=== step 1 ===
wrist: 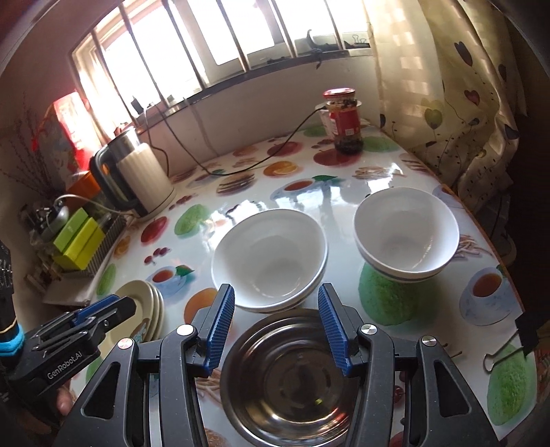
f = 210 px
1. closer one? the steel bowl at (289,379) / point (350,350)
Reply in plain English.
Going with point (350,350).
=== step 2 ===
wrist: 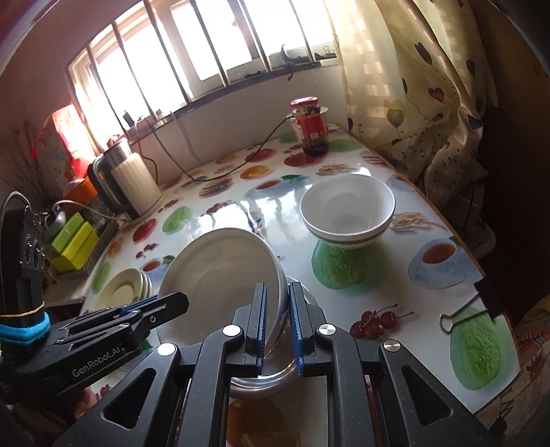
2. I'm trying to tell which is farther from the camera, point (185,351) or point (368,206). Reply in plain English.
Point (368,206).
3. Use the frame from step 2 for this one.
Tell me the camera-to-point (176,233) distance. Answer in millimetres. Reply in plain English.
That's 406 mm.
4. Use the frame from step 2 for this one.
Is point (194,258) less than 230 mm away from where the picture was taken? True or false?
True
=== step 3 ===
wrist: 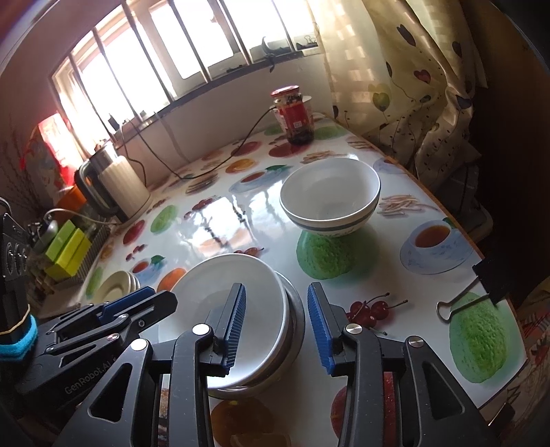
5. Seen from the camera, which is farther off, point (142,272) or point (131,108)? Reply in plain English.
That's point (131,108).
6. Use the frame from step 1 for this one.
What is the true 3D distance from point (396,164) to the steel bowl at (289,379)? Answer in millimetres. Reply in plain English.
Estimated: 375 mm.
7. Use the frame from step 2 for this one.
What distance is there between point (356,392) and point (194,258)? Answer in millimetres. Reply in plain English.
155 mm
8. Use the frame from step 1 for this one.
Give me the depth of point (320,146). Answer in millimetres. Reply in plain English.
I'd estimate 460 mm.
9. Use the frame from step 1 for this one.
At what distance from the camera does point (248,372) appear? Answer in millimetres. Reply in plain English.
About 162 mm.
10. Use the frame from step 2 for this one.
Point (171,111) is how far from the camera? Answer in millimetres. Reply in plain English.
Roughly 563 mm.
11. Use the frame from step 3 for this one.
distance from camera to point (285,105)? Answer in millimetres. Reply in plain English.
About 386 mm.
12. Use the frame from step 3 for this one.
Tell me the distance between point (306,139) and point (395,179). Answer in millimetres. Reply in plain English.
Best guess: 245 mm.
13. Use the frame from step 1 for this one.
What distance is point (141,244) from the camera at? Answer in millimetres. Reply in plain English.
Around 416 mm.
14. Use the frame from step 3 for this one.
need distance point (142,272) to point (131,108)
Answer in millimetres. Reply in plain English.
Estimated: 578 mm.
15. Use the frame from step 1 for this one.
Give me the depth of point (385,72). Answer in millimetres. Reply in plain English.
I'd say 352 mm.
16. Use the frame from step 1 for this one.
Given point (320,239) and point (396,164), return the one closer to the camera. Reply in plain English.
Going with point (320,239).
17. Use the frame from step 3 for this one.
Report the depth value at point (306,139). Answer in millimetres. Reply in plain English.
The camera is 443 mm from point (306,139).
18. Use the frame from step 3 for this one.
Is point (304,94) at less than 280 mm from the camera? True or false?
False
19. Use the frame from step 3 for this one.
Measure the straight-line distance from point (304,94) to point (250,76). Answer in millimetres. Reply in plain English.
My estimate is 179 mm.
